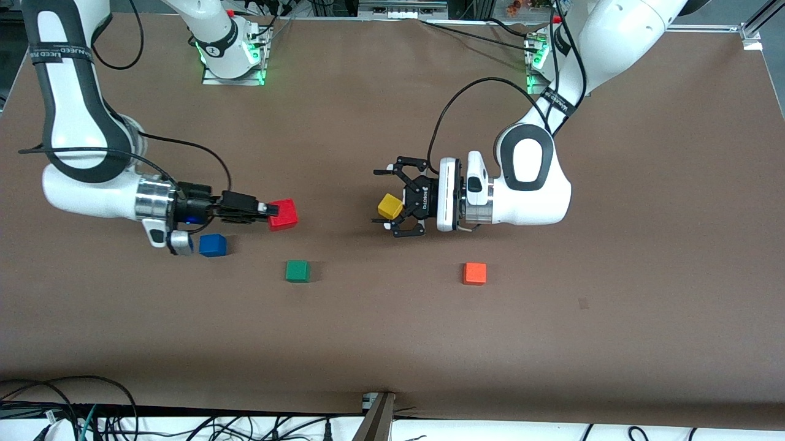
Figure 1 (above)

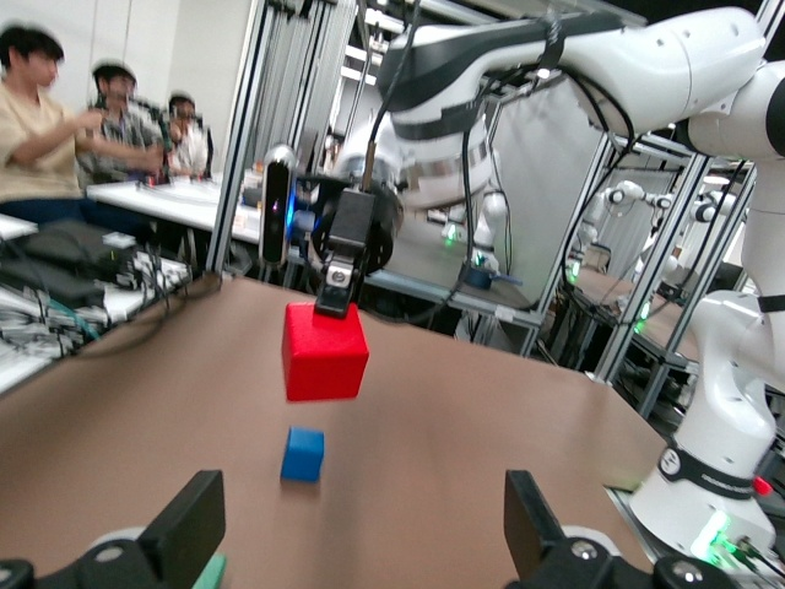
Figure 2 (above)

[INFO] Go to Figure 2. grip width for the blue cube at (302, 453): 0.05 m.
